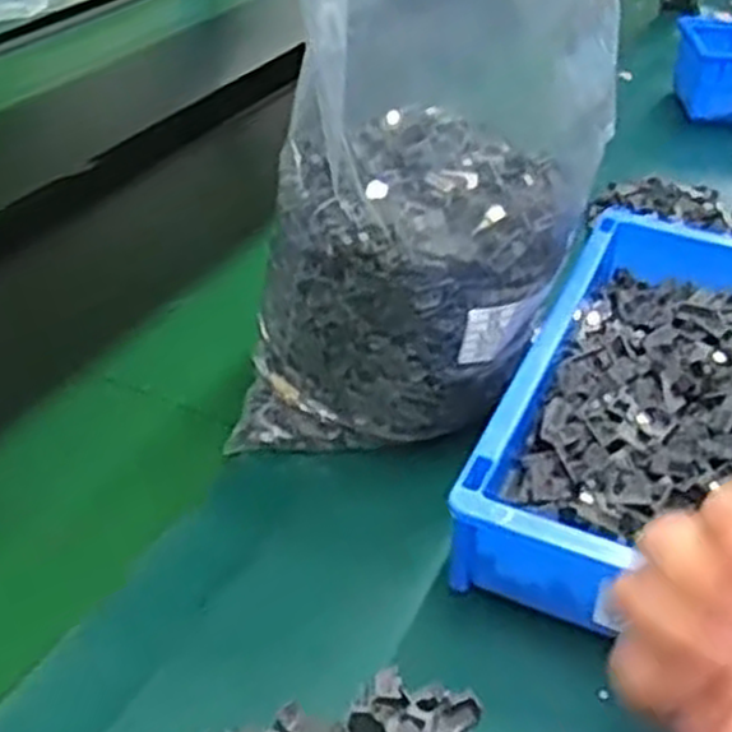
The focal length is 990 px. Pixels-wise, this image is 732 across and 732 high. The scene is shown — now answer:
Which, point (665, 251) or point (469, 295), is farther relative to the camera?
point (665, 251)

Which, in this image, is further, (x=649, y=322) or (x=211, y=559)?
(x=649, y=322)

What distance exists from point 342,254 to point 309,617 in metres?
0.171

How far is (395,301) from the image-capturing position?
1.536ft

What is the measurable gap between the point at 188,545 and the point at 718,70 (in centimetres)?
72.4

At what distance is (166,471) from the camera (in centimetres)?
54.1

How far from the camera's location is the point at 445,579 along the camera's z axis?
47.6 centimetres

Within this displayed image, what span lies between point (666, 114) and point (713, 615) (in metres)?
0.843

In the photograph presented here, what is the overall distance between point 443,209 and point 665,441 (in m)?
0.162

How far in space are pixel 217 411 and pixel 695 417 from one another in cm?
27.2

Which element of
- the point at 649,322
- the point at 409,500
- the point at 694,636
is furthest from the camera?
the point at 649,322

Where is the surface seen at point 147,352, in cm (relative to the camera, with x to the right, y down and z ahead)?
(-14.0, -0.9, 62.9)

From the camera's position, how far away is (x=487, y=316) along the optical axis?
1.612 feet

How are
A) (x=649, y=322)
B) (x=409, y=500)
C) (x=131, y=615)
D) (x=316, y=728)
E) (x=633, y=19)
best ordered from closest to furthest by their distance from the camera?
1. (x=316, y=728)
2. (x=131, y=615)
3. (x=409, y=500)
4. (x=649, y=322)
5. (x=633, y=19)

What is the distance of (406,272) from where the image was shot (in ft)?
1.501

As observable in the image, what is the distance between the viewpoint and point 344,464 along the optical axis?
552 mm

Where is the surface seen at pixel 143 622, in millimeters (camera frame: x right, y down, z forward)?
(-101, 116, 453)

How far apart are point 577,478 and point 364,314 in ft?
0.426

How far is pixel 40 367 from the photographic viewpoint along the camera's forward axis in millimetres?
744

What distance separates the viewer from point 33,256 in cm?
73.6

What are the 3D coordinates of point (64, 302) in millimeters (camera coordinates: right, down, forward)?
(-232, -49, 755)

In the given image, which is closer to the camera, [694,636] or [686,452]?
[694,636]

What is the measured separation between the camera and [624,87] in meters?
1.091
